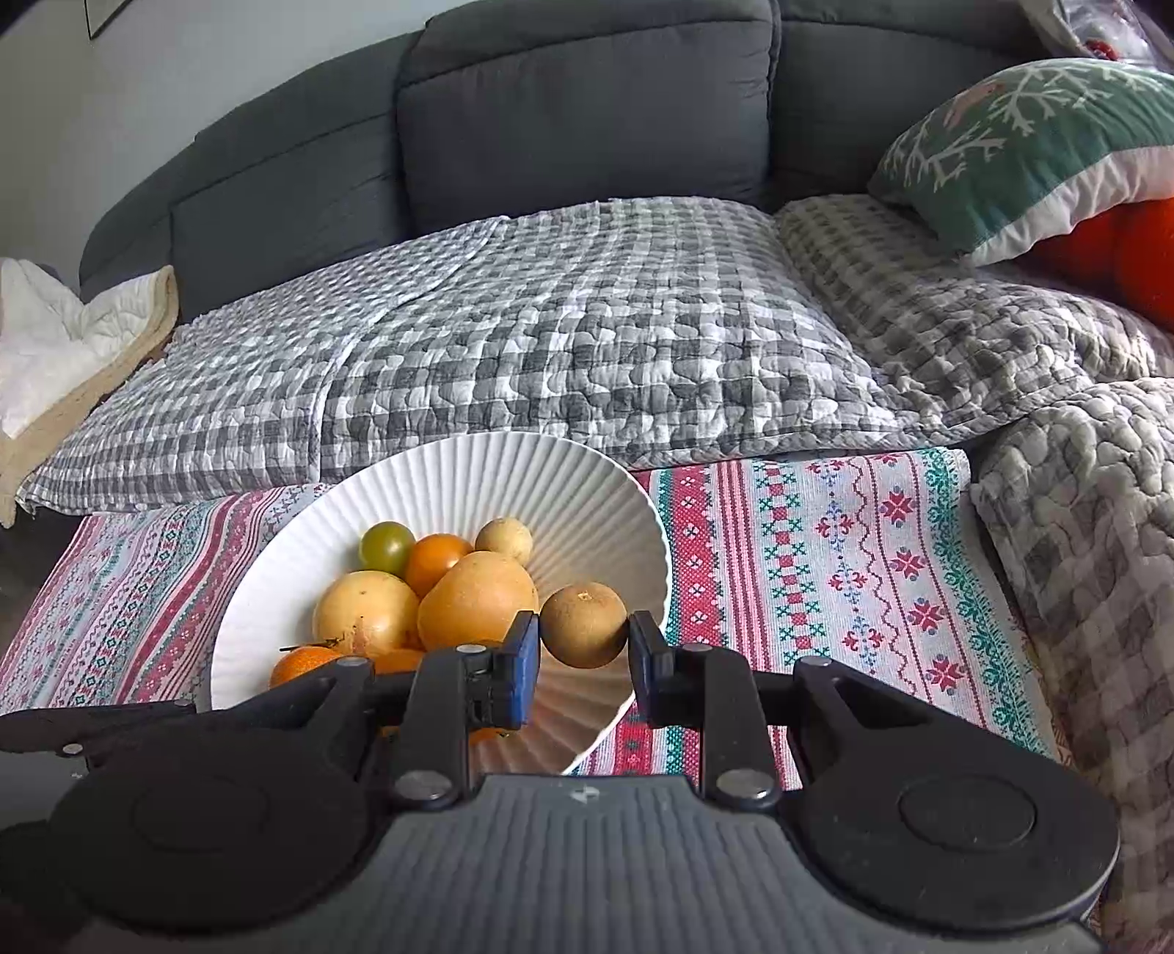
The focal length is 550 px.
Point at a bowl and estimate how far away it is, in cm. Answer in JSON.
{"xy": [593, 521], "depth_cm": 23.6}
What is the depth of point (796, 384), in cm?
26.4
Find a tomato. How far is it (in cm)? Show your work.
Location: (438, 551)
Endpoints: (406, 582), (456, 536)
Apparent size = sqrt((456 - 406)^2 + (582 - 536)^2) = 68 px
Physical size ≈ 3.1 cm
Depth = focal length * physical size / apparent size = 550 * 3.1 / 68 = 25.1 cm
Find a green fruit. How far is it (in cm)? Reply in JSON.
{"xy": [385, 548], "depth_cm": 24.1}
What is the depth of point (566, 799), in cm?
5.5
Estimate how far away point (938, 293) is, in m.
0.284
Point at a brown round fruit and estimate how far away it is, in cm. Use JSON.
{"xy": [585, 621], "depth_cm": 13.2}
